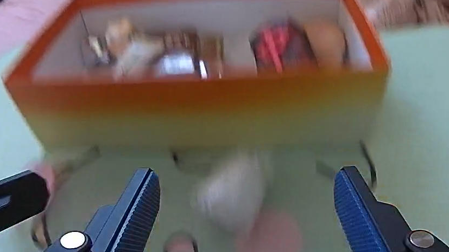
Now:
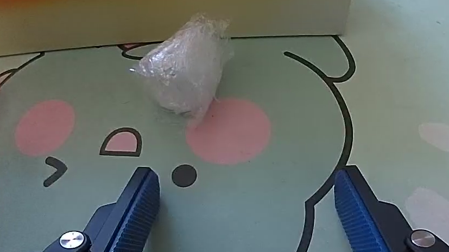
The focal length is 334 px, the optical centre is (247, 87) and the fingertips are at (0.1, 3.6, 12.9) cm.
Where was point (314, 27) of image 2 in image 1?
[342, 137]
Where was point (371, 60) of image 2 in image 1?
[391, 170]
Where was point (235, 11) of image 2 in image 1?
[276, 134]
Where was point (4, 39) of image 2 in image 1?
[60, 137]
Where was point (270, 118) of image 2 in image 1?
[303, 232]
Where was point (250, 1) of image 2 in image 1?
[289, 127]
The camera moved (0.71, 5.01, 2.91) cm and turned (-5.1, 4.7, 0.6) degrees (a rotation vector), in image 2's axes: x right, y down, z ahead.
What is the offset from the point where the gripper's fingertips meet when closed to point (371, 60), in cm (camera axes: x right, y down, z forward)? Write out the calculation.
Same point in image 1: (391, 170)
Lens distortion: too large to triangulate
Depth by eye ≈ 17.6 cm
Right of the camera ≈ 6.9 cm
Down from the camera ≈ -1.5 cm
From the fingertips = (right, down, depth) - fingertips = (6.9, -1.5, 17.6) - (0.1, 3.6, 12.9) = (6.8, -5.1, 4.7) cm
Between the fingers? no
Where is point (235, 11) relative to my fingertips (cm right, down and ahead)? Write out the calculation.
Same point in image 1: (276, 134)
Lens distortion: small
With the camera's turn undone = (276, 134) rotated by (5.1, -4.7, -0.6) degrees = (249, 104)
Shift in y = 104 - 11 = 93 px
Pixels from centre = 104 - 87 = 17 px
Depth = (focal length * move down - pixels from centre * move ahead) / shift = (334 * 5.01 - 17 * 2.91) / 93 = (1673.34 - 49.47) / 93 = 1623.87 / 93 = 17.5 cm
Right of the camera = (x - centre x) * depth / focal length = (235 - 247) * 17.5 / 334 = -0.6 cm
Down from the camera = (y - centre y) * depth / focal length = (11 - 87) * 17.5 / 334 = -4.0 cm
From the fingertips = (right, down, depth) - fingertips = (-0.6, -4.0, 17.5) - (0.1, 3.6, 12.9) = (-0.7, -7.6, 4.6) cm
Between the fingers? no
